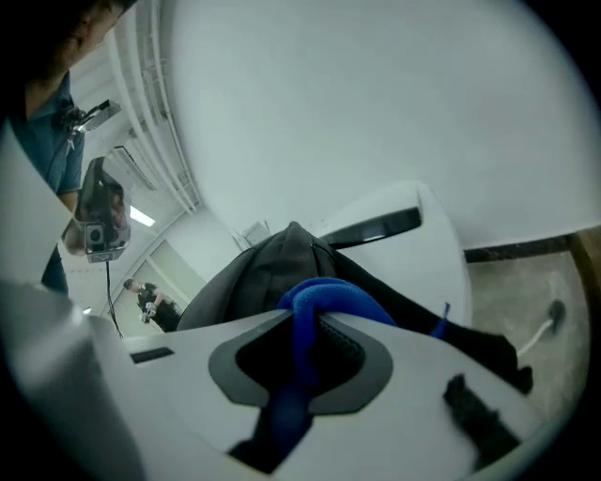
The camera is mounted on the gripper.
Need the closer of the surface at (185, 275) and the surface at (328, 154) to the camera.
the surface at (328, 154)
What's the camera's distance to the spot seen at (324, 302) in feet?
0.3 ft
From this vantage point, how far off is the surface at (187, 260) in feet?
12.1 ft
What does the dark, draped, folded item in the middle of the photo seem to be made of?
Black fabric
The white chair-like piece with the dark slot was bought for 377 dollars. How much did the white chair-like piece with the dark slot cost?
It cost 377 dollars.
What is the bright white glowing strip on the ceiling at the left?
A ceiling light
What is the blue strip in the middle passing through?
It is passing through the dark-rimmed opening in the white surface.
